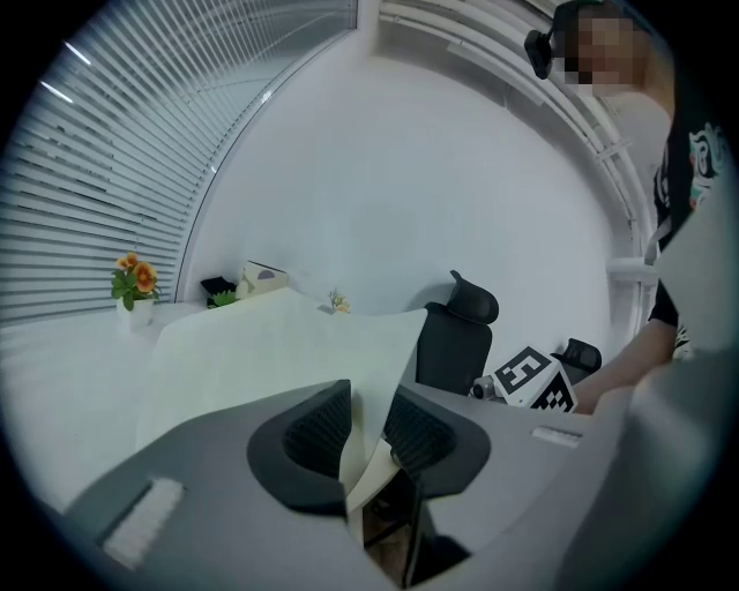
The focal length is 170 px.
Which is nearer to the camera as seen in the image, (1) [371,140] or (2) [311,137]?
(2) [311,137]

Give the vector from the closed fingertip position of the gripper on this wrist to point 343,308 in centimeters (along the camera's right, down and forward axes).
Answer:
(-8.7, -0.9, 41.6)

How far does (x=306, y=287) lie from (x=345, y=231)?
280 millimetres

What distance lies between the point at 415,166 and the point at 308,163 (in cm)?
47.2

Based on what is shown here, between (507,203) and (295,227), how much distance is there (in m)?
1.043

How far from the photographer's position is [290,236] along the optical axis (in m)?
0.653

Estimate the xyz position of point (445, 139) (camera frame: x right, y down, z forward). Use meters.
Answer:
(0.396, -0.814, 0.687)

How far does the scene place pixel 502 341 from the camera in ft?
2.389

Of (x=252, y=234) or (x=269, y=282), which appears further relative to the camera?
(x=252, y=234)

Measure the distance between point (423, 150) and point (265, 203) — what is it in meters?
0.766

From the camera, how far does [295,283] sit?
0.677m

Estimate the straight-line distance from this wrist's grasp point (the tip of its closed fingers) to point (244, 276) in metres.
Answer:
0.597

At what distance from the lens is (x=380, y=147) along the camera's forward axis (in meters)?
0.663

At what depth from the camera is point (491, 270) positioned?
0.716m

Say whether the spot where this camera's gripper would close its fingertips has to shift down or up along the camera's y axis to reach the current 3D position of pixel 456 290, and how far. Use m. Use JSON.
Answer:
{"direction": "up", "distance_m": 0.066}

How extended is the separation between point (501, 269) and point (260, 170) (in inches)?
44.43

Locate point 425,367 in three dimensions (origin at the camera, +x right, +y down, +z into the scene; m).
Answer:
(0.179, 0.235, 0.516)

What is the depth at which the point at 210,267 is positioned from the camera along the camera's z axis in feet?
1.572

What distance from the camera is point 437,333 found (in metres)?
0.539

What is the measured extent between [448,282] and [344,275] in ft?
1.458

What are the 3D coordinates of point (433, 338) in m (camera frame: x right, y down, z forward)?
(0.206, 0.144, 0.531)

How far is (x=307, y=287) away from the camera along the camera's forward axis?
0.684 m

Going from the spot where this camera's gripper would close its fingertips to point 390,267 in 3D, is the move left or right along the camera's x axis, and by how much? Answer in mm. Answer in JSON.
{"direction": "right", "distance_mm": 80}

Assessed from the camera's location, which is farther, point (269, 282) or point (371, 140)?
point (371, 140)

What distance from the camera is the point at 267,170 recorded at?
0.539 m
